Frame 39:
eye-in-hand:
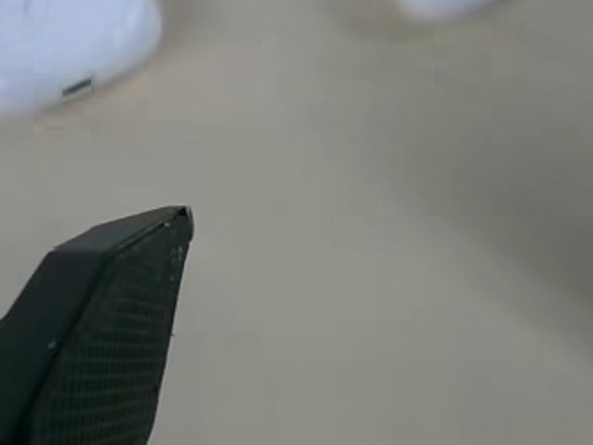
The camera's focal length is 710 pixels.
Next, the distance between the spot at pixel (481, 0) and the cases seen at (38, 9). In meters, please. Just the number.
0.11
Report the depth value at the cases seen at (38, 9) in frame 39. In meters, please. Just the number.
0.18
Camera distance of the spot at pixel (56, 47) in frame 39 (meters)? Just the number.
0.18
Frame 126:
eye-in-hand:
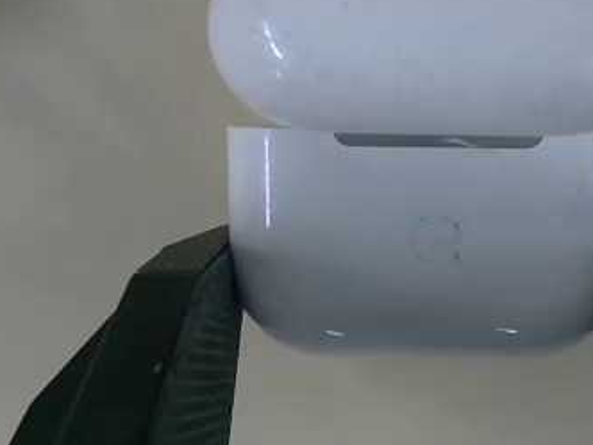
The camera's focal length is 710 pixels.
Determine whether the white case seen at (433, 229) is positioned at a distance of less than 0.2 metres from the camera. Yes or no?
yes
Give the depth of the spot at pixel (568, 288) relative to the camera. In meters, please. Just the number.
0.08
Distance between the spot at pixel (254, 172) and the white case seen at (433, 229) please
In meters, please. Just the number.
0.02
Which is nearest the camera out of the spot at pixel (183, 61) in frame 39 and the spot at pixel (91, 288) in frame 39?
spot at pixel (91, 288) in frame 39
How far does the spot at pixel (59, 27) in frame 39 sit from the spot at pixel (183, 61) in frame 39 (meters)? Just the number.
0.03
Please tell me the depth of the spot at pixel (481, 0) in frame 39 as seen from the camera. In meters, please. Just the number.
0.17
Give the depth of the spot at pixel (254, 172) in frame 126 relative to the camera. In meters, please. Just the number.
0.09
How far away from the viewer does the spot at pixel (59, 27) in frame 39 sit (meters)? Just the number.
0.18
